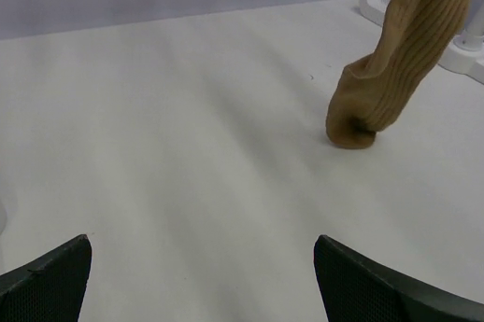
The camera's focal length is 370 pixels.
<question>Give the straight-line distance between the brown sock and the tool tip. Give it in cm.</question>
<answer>21.6 cm</answer>
